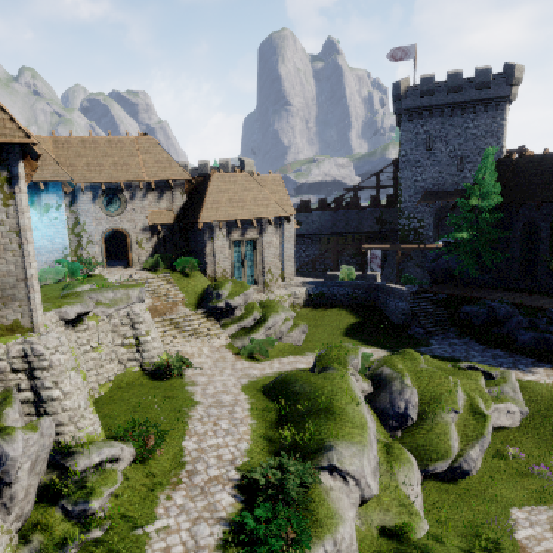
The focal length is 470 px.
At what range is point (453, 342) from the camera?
3023cm

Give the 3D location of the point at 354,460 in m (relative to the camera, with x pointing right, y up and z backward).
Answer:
(2.30, -5.71, -14.67)

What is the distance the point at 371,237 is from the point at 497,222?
2184cm

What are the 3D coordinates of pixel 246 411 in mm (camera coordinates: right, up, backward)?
(-1264, -5355, -18241)

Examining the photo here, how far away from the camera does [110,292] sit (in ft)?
71.1

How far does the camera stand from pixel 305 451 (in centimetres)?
1532

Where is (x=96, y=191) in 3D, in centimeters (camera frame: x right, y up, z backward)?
(-1228, 570, -3111)

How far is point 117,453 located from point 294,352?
1506 centimetres

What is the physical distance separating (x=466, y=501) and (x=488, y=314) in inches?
630

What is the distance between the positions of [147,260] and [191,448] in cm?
1893

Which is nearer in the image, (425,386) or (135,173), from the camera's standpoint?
(425,386)

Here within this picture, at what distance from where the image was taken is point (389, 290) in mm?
35363

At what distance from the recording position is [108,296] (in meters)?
21.5

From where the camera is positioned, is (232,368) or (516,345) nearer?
(232,368)

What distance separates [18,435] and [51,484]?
94.8 inches

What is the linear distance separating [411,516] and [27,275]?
14.4 metres

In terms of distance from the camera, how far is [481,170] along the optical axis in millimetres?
35921

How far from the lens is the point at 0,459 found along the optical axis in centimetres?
1011

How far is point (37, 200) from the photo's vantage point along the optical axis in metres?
26.6

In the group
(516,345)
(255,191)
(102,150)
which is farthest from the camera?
(255,191)

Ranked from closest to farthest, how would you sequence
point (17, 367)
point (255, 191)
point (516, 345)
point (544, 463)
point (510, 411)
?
point (17, 367) → point (544, 463) → point (510, 411) → point (516, 345) → point (255, 191)

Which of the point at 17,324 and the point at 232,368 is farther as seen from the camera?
the point at 232,368

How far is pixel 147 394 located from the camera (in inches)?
778
